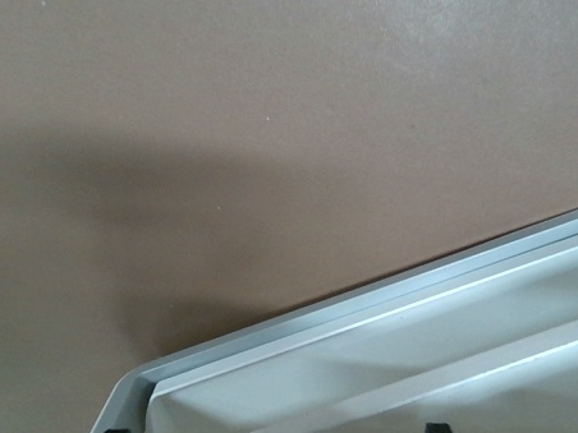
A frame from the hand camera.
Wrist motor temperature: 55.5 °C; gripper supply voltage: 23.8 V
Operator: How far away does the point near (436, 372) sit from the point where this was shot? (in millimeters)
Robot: 171 mm
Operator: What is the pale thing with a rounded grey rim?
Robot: It looks like part of a plastic tray or frame, though only a corner of it is in view.
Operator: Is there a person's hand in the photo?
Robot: No, there is no hand in view.
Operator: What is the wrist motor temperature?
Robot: 55.5 °C
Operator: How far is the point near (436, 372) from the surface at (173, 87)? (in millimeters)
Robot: 166 mm
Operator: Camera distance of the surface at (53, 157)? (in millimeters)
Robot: 240 mm
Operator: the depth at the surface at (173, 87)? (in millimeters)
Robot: 231 mm
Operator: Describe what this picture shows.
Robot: A close view of a plain brown surface with soft shadows on it, next to a pale grey and white object with a rounded corner and raised ridges.
